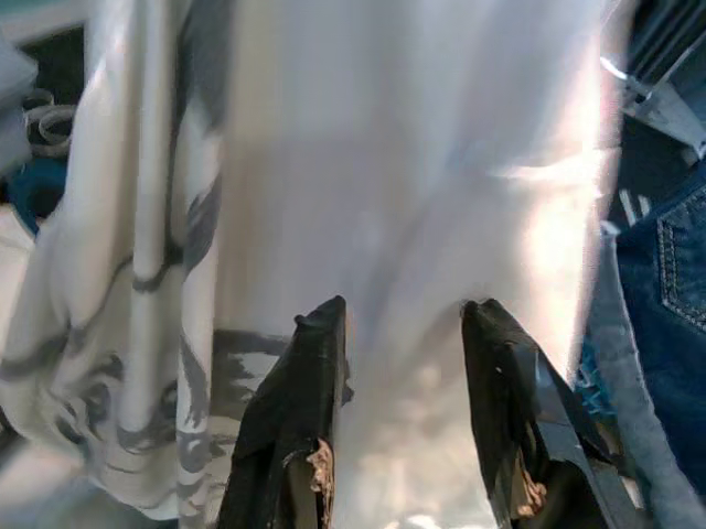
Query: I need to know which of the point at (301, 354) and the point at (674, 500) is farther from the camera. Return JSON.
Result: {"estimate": "point at (674, 500)"}
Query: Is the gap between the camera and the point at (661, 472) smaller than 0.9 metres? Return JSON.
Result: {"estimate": true}
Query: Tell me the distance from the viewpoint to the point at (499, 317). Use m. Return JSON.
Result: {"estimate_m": 0.097}
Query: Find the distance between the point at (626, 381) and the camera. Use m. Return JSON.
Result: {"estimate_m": 0.353}
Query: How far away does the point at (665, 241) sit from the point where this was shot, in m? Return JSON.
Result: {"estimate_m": 0.339}
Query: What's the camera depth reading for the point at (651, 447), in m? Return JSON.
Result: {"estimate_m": 0.349}
